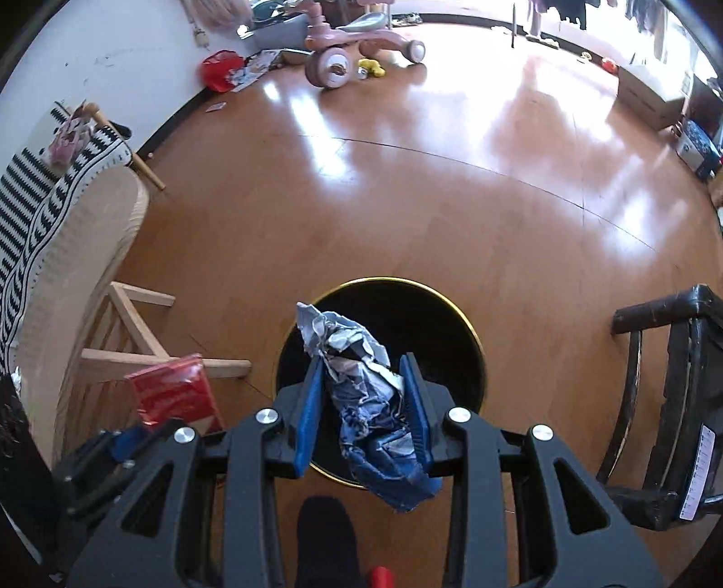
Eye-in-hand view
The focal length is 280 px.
<question>Relative to the camera, is the point at x=361, y=347 nearer than the point at x=512, y=340? (Y/N)</question>
<answer>Y.</answer>
<question>Of the point at x=186, y=335 and the point at x=383, y=491, which one is farther from the camera? Tell me briefly.</question>
<answer>The point at x=186, y=335 is further.</answer>
<question>Taking depth into account, what's the distance between the point at x=534, y=422 and the point at x=390, y=285? Tell me briefly.</question>
<answer>The distance is about 415 millimeters.</answer>
<question>Estimate depth: the point at x=390, y=285. Tell me briefly.</question>
<answer>Maybe 337 millimeters.</answer>
<question>Find the distance between the point at x=297, y=524 and the camera. Tell me briefly.</question>
<answer>About 417 millimeters from the camera.</answer>
<question>How far is the point at x=534, y=422 from where the picture was taken? Tell me briefly.</question>
<answer>It's about 430 millimeters away.</answer>
